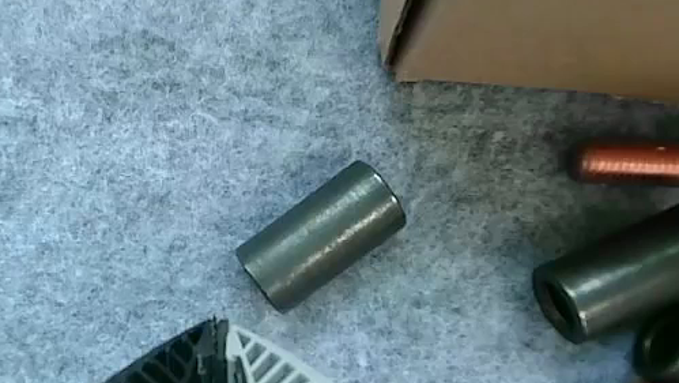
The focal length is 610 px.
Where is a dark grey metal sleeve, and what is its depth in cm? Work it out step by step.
Position in the image: (321, 252)
Opposite edges: (257, 284), (388, 186)
Size in pixels = √((388 − 257)² + (284 − 186)²) = 164 px
Actual size ≈ 3.3 cm
Depth = focal length × actual size ÷ size in pixels = 610 × 3.3 ÷ 164 = 12.3 cm
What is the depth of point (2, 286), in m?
0.141
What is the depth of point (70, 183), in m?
0.142
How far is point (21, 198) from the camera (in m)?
0.143
